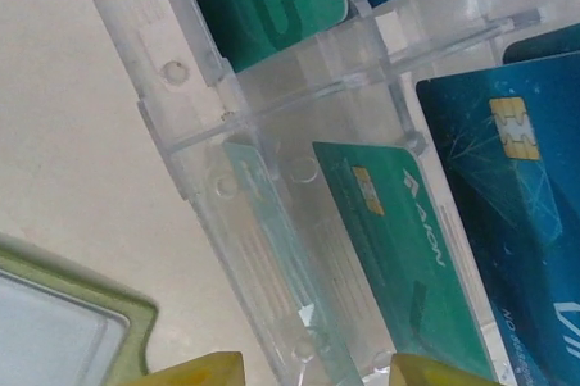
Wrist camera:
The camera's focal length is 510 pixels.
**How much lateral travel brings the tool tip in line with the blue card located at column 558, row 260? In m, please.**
0.04 right

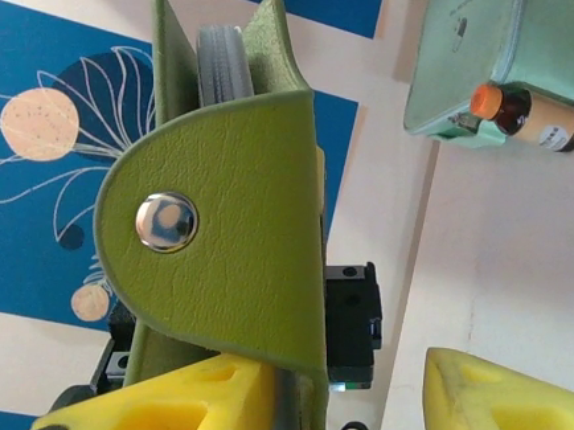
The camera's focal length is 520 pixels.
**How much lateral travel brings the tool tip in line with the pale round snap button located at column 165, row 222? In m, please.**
0.03 left

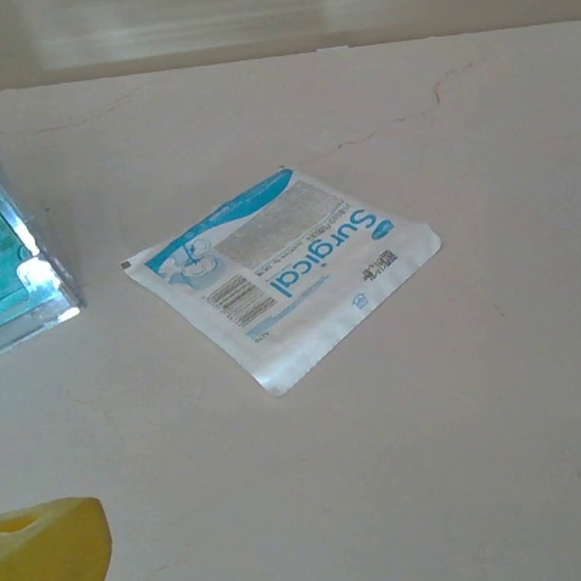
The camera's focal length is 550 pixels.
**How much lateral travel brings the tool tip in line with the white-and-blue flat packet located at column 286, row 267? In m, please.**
0.04 left

